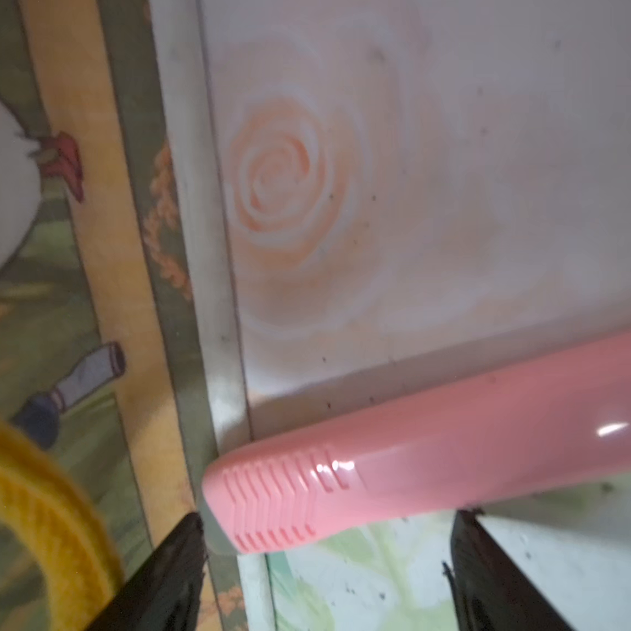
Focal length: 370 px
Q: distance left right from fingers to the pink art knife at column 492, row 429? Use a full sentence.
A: Centering the tool tip on the pink art knife at column 492, row 429 calls for a sideways translation of 1.5 in to the right.
